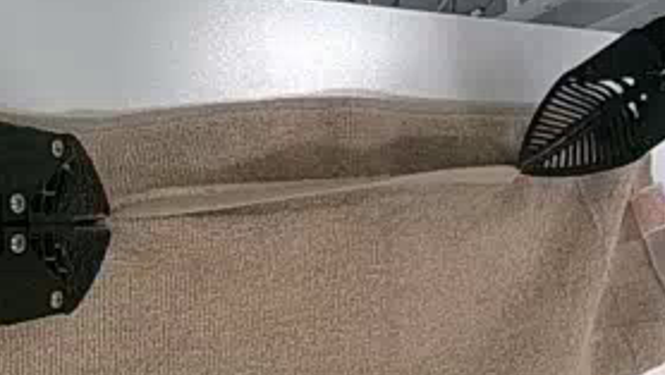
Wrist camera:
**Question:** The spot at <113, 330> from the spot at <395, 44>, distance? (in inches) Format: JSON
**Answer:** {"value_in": 8.1}

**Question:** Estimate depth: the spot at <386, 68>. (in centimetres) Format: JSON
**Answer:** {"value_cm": 28.9}

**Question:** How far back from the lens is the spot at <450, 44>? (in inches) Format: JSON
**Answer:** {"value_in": 12.3}

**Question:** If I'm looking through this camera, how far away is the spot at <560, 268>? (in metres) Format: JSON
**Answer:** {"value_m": 0.315}

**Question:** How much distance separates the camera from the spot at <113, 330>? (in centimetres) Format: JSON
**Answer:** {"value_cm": 20.5}

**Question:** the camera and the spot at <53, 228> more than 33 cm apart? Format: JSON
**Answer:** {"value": false}

